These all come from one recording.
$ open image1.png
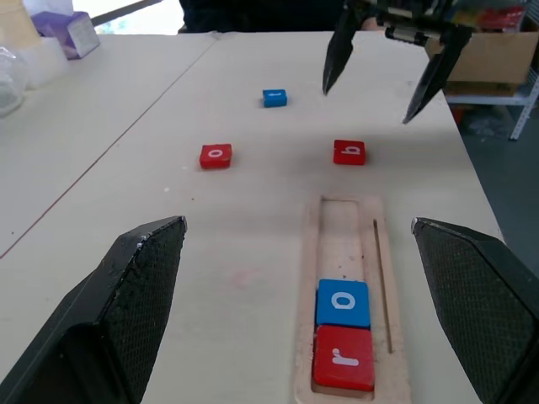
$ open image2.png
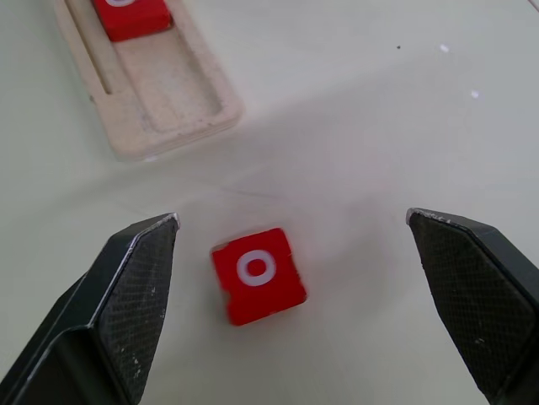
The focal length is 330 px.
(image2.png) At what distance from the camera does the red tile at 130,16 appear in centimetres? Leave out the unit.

16.1

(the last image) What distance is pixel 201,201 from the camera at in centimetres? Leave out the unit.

14.2

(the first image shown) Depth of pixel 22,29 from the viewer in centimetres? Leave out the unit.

47.4

